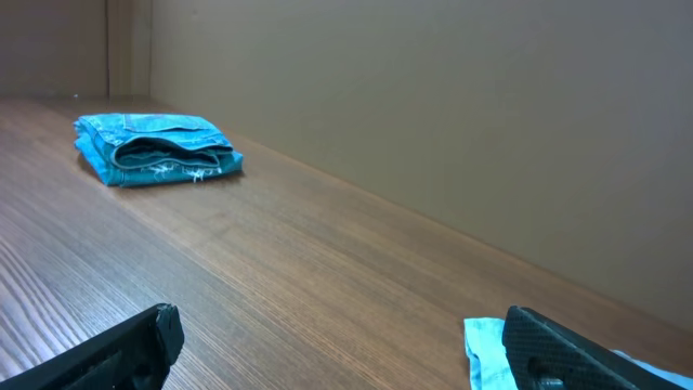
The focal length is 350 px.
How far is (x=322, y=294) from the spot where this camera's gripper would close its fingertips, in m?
0.32

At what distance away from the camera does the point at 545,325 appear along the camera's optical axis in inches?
3.11

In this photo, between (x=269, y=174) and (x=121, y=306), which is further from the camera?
(x=269, y=174)

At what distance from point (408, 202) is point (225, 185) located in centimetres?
32.8

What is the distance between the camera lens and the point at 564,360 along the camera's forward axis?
72mm

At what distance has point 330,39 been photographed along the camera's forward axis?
2.137 feet

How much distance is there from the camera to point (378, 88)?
63.1 centimetres

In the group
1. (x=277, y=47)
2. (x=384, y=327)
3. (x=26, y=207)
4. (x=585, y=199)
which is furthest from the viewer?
(x=277, y=47)

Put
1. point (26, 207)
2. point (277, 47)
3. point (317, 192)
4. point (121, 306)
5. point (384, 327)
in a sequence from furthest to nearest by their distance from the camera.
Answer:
point (277, 47) > point (317, 192) > point (26, 207) > point (384, 327) > point (121, 306)

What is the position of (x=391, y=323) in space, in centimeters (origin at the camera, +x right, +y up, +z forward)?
(5.2, -14.1, 38.0)

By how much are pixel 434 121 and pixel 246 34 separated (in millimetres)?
449

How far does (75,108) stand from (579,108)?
95.1cm

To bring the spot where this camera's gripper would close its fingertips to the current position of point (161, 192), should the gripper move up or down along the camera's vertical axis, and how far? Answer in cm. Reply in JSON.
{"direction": "up", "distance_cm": 3.7}

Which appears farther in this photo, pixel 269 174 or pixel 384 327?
pixel 269 174

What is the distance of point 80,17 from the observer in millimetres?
768

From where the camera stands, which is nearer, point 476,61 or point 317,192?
point 476,61

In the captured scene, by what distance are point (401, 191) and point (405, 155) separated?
0.226 ft

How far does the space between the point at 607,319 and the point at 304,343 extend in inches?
16.93

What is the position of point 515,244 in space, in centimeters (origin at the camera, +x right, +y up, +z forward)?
(28.6, -8.4, 58.0)

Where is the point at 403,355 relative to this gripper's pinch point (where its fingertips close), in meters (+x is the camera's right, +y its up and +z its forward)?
(0.059, -0.124, 0.249)

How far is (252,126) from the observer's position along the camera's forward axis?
805mm

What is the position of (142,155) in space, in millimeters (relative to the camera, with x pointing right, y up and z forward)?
(-299, 57, 520)

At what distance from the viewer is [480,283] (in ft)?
1.61

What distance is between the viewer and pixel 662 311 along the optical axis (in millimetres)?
501

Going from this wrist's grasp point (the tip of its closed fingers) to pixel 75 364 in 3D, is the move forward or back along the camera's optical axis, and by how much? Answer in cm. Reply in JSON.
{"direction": "back", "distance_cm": 3.5}

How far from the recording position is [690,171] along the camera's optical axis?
44.7 centimetres

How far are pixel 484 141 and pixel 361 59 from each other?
0.854 ft
